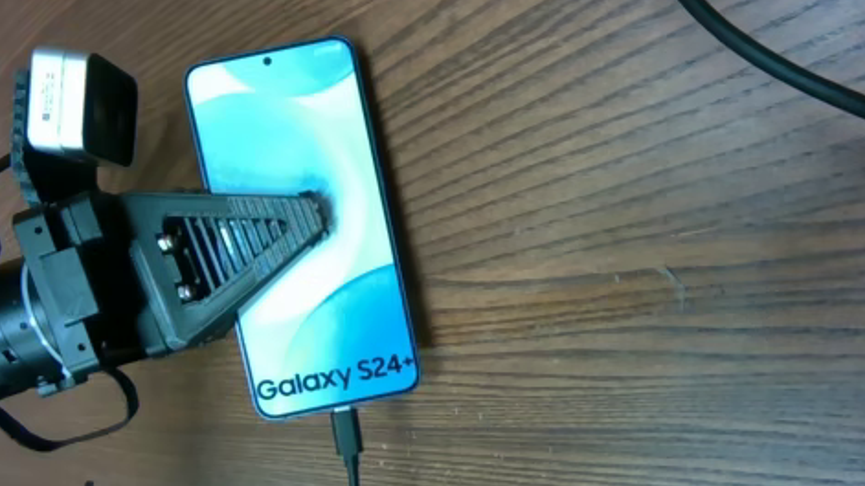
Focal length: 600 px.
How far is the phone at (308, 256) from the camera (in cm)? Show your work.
Actual size ≈ 16.4 cm
Endpoints: (267, 49), (338, 405)
Size in the image = √((338 − 267)² + (405 − 49)²) = 363 px
Depth = focal length × actual size ÷ size in the image = 600 × 16.4 ÷ 363 = 27.1 cm
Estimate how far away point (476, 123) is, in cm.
24.4
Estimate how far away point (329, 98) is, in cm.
26.4
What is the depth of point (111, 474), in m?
0.503
